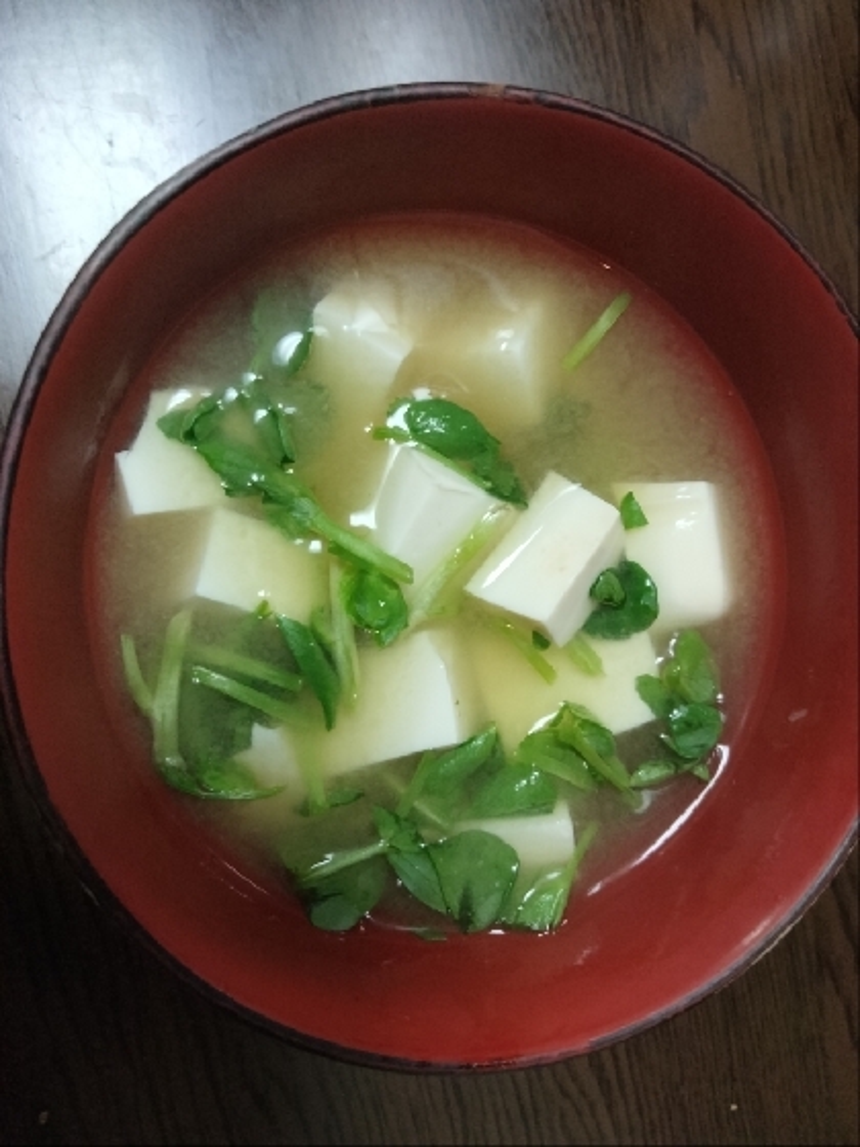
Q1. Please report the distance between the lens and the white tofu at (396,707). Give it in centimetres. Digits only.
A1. 21.1

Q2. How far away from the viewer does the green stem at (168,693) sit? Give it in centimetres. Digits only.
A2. 20.7

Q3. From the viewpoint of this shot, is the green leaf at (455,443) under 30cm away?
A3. yes

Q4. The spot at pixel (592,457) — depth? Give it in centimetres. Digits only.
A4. 21.8

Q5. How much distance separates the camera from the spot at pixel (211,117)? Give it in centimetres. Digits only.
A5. 20.8

